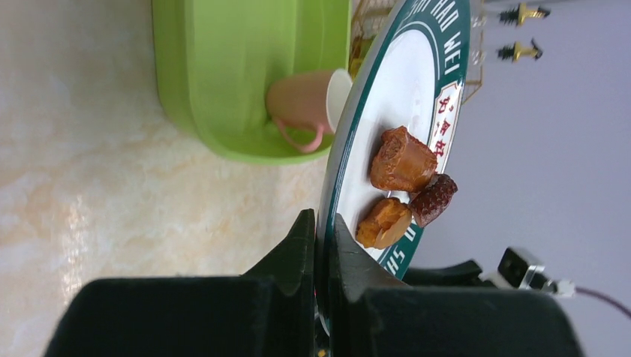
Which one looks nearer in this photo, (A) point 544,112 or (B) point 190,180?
(B) point 190,180

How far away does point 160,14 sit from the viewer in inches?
10.86

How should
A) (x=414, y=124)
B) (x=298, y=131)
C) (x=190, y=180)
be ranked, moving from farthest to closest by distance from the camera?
1. (x=298, y=131)
2. (x=190, y=180)
3. (x=414, y=124)

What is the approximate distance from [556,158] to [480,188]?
17.3 cm

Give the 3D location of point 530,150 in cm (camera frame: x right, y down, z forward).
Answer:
(50.7, -6.7, 75.0)

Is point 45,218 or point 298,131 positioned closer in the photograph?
point 45,218

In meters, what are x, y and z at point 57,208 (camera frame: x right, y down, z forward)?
(-0.204, 0.023, 0.257)

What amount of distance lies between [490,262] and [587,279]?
0.628ft

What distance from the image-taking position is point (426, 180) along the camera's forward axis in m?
0.203

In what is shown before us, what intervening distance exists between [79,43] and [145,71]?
0.183 feet

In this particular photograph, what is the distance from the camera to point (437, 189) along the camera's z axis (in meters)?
0.207

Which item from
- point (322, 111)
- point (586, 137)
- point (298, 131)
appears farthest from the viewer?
point (586, 137)

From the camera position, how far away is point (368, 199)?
181 millimetres

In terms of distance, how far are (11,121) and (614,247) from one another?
0.979 metres

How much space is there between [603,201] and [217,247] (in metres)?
0.794

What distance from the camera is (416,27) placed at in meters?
0.164

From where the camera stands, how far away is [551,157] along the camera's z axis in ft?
2.390

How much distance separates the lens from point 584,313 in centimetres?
71.3

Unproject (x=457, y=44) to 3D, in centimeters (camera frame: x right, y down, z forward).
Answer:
(8.9, -8.4, 20.0)

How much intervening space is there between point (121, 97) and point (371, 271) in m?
0.296

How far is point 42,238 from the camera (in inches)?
9.87

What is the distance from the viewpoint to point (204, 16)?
1.157 feet

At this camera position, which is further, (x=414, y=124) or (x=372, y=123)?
(x=414, y=124)
